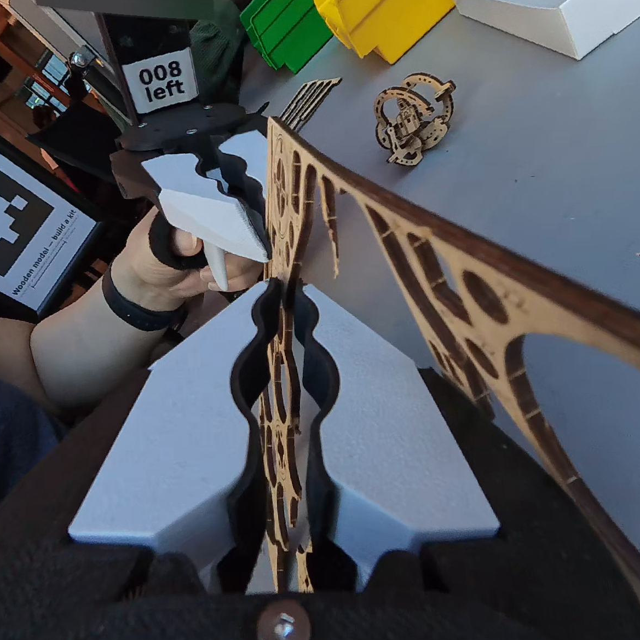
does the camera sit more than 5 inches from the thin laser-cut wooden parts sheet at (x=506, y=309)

No

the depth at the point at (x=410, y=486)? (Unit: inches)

2.8

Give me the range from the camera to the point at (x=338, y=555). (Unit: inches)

6.6

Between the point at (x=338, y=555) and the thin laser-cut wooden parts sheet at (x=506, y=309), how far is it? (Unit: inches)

5.6

